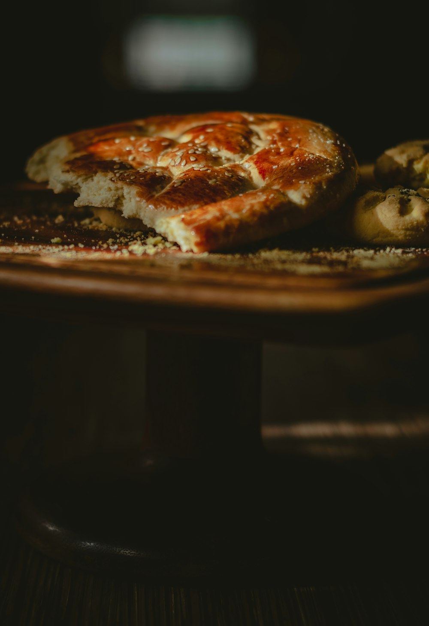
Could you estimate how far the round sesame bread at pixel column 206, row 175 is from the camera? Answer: 609 millimetres
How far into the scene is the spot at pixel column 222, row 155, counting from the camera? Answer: 629 millimetres
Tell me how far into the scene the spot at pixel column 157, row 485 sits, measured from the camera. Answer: 685 millimetres
